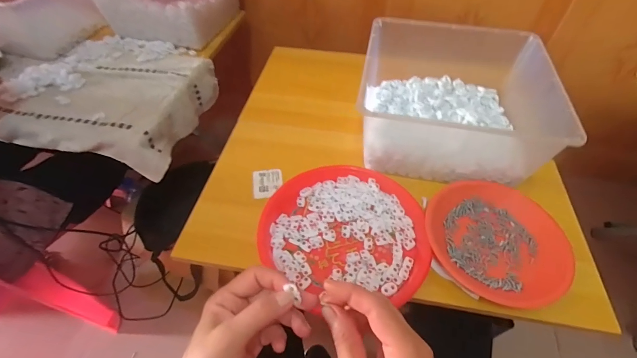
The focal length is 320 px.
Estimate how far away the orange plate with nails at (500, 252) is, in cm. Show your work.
Endpoints: (430, 244), (570, 244)
Actual size ≈ 20.4 cm
Size in pixels = 570 - 430 = 140 px
Depth = focal length · actual size / size in pixels = 320 · 20.4 / 140 = 46.6 cm
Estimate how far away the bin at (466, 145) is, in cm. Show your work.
Endpoints: (357, 105), (573, 105)
Actual size ≈ 38.6 cm
Size in pixels = 573 - 357 = 216 px
Depth = focal length · actual size / size in pixels = 320 · 38.6 / 216 = 57.2 cm
